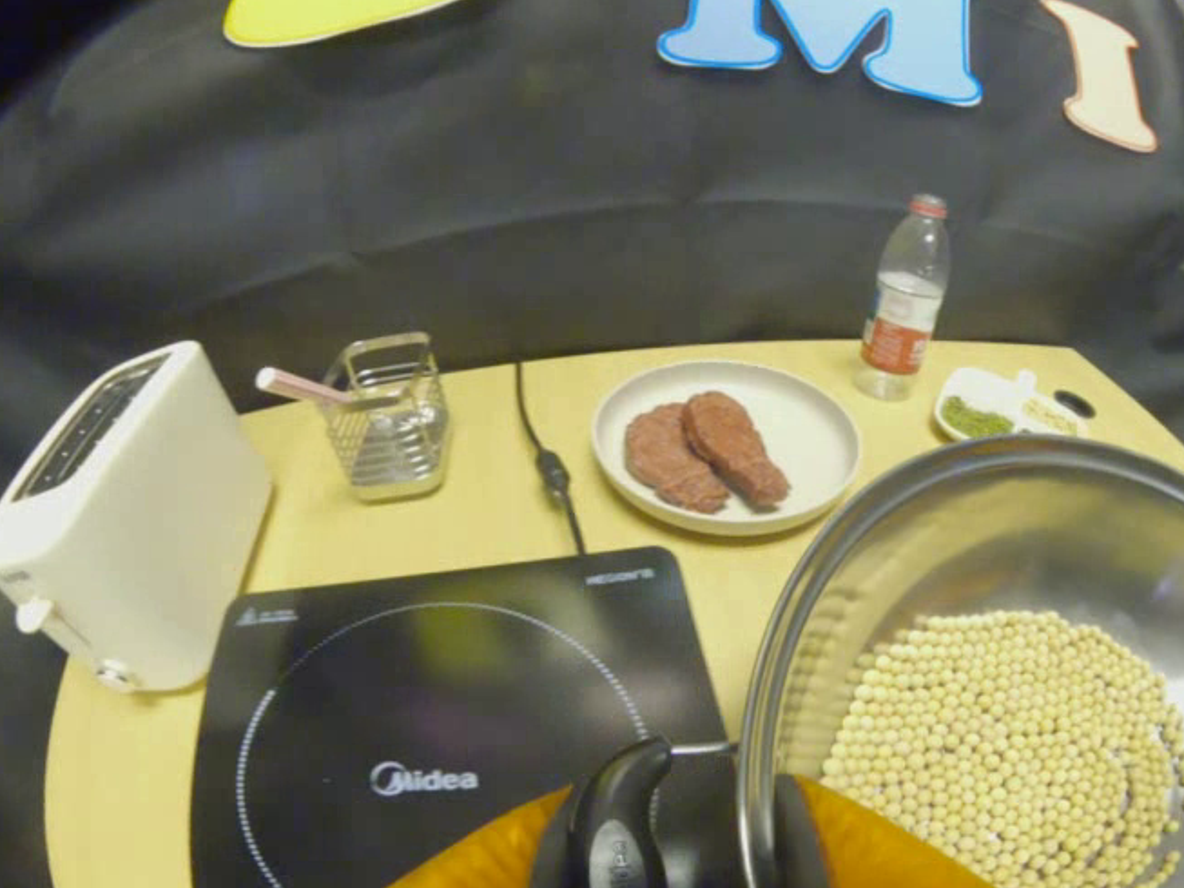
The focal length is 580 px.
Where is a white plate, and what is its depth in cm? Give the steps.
Pixel: (804, 424)
Opposite edges: (593, 448), (860, 448)
Size in pixels = 860 - 593 = 267 px
Actual size ≈ 10.9 cm
Distance from the camera = focal length · actual size / size in pixels = 580 · 10.9 / 267 = 23.7 cm
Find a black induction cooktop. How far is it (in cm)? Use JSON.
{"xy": [417, 696], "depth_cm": 13.2}
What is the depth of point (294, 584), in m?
0.186
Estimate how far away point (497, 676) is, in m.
0.137
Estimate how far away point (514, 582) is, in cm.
16.0
